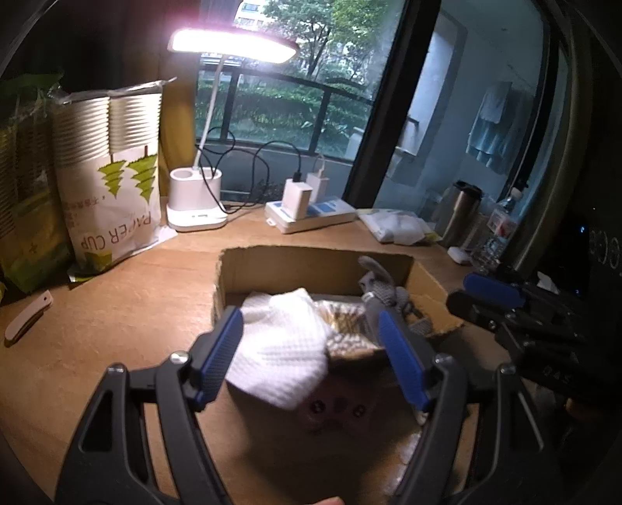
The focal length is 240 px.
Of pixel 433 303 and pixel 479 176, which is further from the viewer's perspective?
pixel 479 176

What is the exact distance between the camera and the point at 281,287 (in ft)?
0.920

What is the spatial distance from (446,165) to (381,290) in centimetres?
222.0

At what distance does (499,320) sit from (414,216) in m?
0.489

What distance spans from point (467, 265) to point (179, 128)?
68.3 cm

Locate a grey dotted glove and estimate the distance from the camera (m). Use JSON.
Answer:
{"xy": [381, 288], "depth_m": 0.254}

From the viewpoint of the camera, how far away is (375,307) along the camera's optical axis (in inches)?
9.62

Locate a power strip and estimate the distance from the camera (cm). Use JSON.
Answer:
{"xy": [311, 214], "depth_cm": 43.8}

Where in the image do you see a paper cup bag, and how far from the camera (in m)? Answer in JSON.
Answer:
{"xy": [113, 175], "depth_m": 0.185}

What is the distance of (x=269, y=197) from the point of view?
55.3cm

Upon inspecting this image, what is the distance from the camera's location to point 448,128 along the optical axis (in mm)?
1786

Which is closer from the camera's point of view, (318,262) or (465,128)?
(318,262)

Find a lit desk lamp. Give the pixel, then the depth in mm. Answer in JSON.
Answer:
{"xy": [198, 210], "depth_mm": 364}

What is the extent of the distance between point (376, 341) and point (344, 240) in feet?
0.791

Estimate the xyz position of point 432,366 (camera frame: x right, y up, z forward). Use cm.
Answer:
(4.4, -4.1, 6.9)

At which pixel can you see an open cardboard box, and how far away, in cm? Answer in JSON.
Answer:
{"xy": [311, 264], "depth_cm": 27.7}

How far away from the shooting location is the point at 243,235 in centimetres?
37.7

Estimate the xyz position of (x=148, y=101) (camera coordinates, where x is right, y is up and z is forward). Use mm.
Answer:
(-183, 171, 186)

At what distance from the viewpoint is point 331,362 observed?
0.163m

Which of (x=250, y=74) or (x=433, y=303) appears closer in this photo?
(x=433, y=303)

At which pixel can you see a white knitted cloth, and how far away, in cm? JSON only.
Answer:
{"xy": [284, 346], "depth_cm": 14.3}

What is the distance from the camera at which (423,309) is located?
0.915 ft

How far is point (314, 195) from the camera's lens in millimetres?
475
